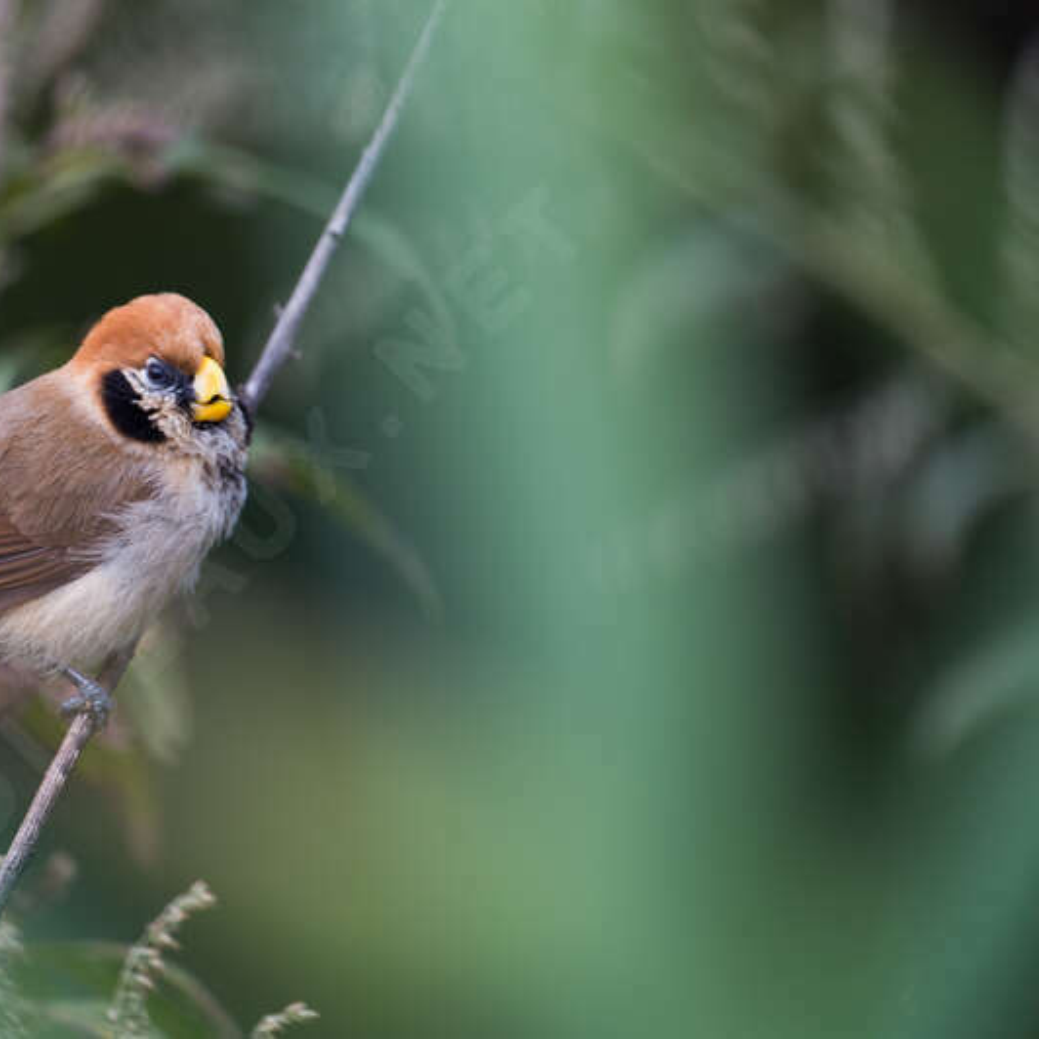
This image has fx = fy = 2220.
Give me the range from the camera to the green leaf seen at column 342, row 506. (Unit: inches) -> I'd say 17.2 inches.
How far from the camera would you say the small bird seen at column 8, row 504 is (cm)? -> I'd estimate 47.2 centimeters.
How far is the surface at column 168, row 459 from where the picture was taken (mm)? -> Approximately 456 millimeters.
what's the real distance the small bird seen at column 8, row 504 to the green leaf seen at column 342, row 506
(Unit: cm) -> Just about 7.8 centimeters.
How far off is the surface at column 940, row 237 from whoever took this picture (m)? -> Roughly 0.550 meters.
